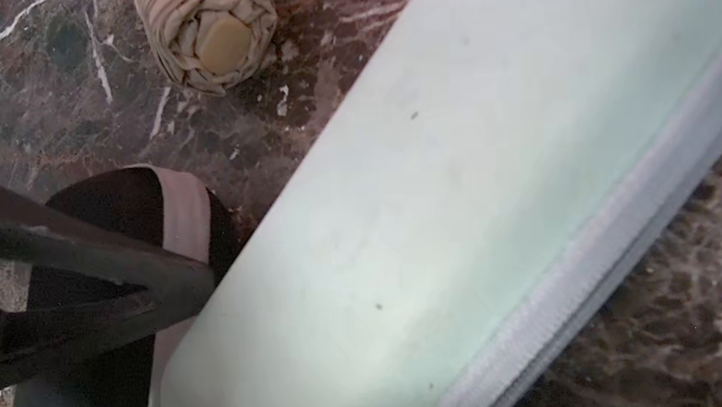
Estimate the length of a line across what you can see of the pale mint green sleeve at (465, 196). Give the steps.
Real size: about 7.3 cm
Endpoints: (341, 103), (604, 301)
Size in the image = sqrt((604 - 341)^2 + (301 - 103)^2) = 329 px
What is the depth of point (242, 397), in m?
0.11
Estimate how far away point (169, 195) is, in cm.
17.9
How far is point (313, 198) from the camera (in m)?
0.12
